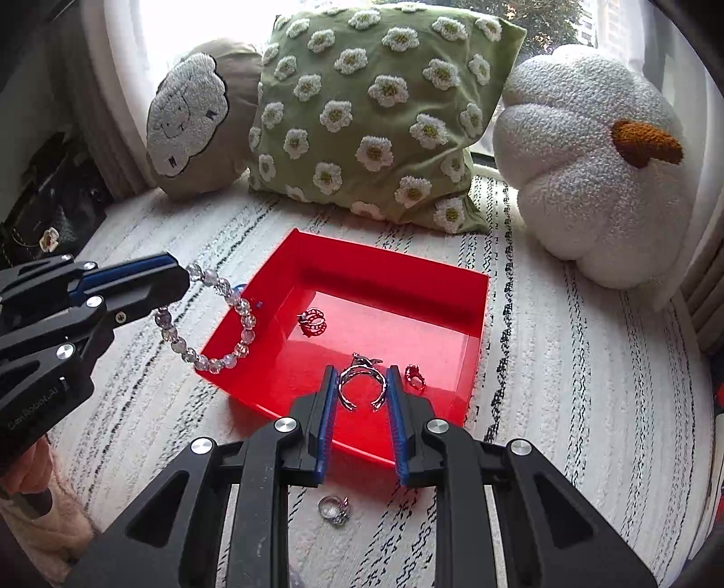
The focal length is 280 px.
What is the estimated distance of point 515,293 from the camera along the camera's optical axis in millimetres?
284

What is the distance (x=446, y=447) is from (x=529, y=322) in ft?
0.812

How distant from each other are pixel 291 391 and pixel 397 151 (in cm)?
28.8

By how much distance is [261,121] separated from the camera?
14.39 inches

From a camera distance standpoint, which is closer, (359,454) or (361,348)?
(359,454)

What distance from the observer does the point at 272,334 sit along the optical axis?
273 millimetres

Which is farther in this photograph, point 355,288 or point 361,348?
point 355,288

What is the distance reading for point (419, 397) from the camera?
98 millimetres

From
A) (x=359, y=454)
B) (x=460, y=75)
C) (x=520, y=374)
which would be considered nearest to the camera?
(x=359, y=454)

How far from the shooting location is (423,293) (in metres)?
0.275

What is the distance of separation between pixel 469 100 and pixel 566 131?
0.426 ft

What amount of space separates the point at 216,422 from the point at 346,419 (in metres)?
0.125

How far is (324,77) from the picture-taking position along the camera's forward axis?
0.935ft

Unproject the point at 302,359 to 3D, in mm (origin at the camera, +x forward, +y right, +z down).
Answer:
(255, -54, 55)

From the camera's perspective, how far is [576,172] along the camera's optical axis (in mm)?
214

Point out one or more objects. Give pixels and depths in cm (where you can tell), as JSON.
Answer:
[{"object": "open silver ring", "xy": [362, 384]}, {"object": "clear beaded bracelet", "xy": [211, 334]}, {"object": "red tray", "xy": [385, 276], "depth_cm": 28.0}, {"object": "dark bag", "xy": [40, 213]}]

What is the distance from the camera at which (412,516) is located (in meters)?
0.165

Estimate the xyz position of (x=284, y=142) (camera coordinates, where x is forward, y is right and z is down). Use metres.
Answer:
(0.347, -0.110, -0.230)
